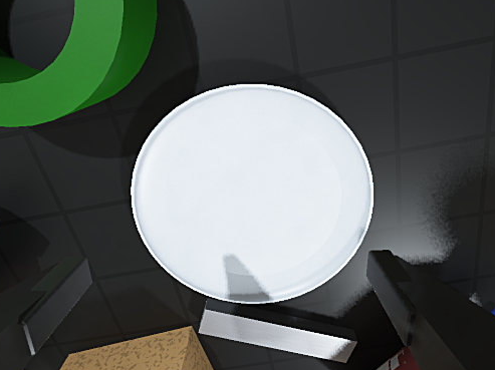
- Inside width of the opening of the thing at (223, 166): 14.1 cm
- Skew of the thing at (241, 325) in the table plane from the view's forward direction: 79°
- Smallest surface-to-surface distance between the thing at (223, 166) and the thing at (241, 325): 1.0 cm
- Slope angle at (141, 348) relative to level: 90°
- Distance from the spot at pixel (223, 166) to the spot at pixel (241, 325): 11.6 cm
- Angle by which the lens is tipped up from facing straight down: 22°
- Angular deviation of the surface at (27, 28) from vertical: 90°
